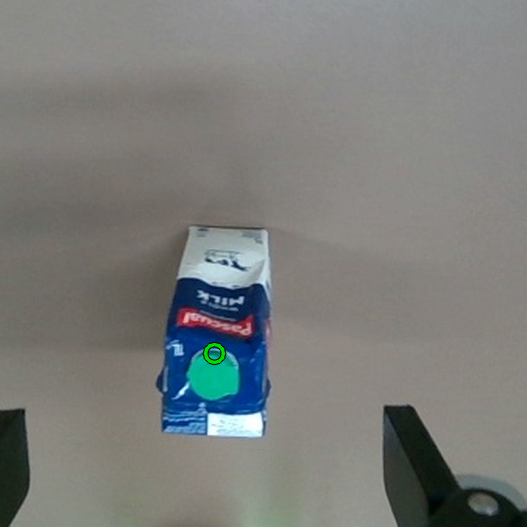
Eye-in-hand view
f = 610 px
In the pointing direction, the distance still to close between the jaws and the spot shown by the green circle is 233 mm.
